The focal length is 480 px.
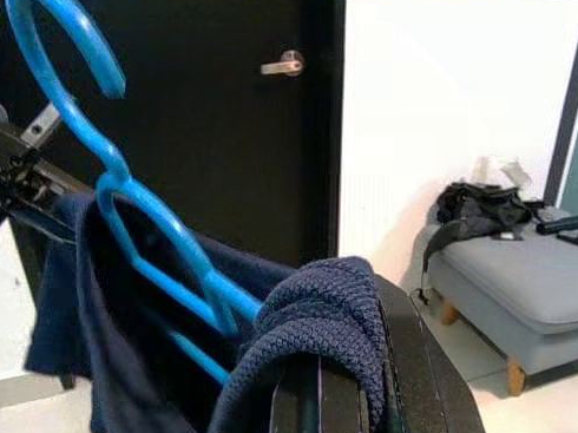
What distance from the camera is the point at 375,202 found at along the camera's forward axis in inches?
52.13

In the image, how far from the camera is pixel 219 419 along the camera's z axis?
0.093 meters

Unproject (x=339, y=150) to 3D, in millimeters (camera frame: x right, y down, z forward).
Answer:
(134, -176, 1242)

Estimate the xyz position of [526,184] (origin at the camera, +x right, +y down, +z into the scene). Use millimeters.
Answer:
(690, -94, 1327)

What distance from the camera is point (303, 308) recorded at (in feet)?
0.266

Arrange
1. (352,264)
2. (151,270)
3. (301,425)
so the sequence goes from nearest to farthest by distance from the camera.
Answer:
1. (301,425)
2. (352,264)
3. (151,270)

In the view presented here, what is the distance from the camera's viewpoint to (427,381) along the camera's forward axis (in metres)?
0.071

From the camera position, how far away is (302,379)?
72 millimetres

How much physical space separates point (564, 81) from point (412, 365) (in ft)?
5.109

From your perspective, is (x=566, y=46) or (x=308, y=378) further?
(x=566, y=46)

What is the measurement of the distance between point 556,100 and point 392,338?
154.3 centimetres

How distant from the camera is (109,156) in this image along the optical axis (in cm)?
16.4

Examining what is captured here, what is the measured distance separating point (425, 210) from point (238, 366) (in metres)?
1.358

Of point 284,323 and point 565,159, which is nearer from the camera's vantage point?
point 284,323

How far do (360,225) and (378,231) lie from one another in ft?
0.200

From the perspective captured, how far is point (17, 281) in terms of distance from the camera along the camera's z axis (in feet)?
3.693

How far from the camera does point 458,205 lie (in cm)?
129.3

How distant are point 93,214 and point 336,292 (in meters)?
0.137

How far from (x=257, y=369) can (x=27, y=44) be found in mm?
131

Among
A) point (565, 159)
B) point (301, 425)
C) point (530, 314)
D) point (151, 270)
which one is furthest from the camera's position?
point (565, 159)

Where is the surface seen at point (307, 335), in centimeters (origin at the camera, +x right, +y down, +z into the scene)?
(0.3, 1.9, 7.4)

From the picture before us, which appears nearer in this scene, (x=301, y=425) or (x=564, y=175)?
(x=301, y=425)

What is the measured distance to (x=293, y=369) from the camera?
2.90 inches
